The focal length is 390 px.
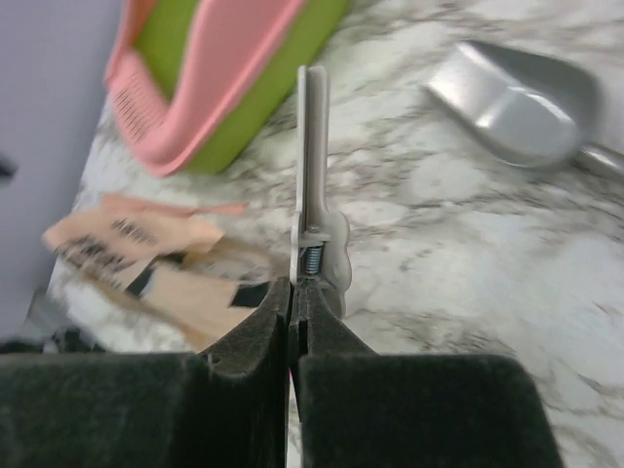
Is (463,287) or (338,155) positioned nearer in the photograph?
(463,287)

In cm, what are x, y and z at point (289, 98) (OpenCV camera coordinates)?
(-3.0, -16.7, 46.8)

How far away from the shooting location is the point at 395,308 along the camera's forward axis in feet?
1.124

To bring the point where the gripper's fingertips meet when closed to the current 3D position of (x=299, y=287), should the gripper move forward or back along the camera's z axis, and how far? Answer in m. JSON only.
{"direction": "back", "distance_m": 0.021}

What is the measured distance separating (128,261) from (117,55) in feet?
1.216

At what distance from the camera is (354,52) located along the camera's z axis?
424 mm

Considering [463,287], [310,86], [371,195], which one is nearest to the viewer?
[310,86]

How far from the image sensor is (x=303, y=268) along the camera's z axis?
16.2 centimetres

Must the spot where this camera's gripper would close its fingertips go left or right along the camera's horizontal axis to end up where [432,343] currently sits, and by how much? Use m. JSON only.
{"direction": "right", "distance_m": 0.106}

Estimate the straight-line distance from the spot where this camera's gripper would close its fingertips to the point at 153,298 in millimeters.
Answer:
160

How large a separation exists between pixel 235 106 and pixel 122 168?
371 millimetres

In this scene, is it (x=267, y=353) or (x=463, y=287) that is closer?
(x=267, y=353)

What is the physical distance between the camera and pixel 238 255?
1.153 feet

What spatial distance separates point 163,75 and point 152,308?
459 mm

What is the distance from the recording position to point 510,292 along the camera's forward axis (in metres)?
0.293

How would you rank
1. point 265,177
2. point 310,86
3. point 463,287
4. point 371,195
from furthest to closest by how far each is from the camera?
1. point 265,177
2. point 371,195
3. point 463,287
4. point 310,86

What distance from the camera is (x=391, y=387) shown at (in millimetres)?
32

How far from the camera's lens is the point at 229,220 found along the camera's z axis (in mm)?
489

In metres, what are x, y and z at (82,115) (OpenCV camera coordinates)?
(-0.468, -0.243, 0.768)

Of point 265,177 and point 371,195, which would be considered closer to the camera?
point 371,195

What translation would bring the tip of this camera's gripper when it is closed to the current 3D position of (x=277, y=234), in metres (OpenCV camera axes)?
(-0.035, -0.020, 0.290)

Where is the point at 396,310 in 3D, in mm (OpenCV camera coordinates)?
(73, 67, 342)

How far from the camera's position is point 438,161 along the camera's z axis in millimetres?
345

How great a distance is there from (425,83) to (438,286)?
190mm

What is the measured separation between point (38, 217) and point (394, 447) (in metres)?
0.910

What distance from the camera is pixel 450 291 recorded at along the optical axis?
0.318 meters
